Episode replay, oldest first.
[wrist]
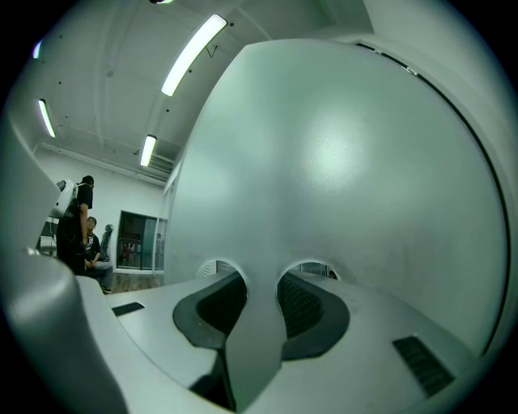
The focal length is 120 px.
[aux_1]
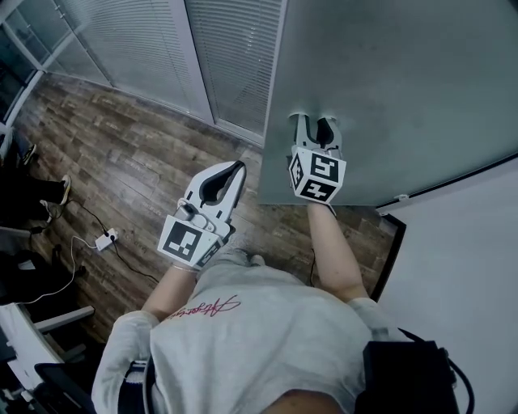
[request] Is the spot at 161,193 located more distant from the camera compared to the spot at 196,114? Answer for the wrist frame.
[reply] Yes.
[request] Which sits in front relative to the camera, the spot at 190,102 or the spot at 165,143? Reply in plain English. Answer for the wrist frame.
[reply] Of the spot at 190,102 and the spot at 165,143, the one in front from the camera's view is the spot at 190,102.
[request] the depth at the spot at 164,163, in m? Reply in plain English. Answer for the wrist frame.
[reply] The spot at 164,163 has a depth from the camera of 3.03 m.
